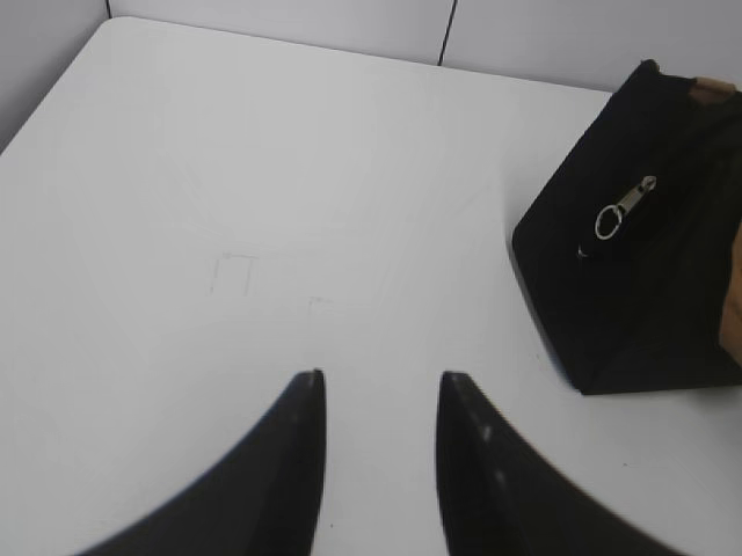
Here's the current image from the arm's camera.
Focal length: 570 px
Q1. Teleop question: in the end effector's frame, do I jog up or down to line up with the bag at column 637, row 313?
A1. down

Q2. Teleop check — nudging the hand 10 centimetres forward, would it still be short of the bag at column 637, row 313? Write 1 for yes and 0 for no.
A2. 1

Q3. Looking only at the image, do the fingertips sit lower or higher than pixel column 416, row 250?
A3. lower

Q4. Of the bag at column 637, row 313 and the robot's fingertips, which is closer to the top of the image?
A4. the bag at column 637, row 313

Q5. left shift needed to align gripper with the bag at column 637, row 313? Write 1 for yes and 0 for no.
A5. 0

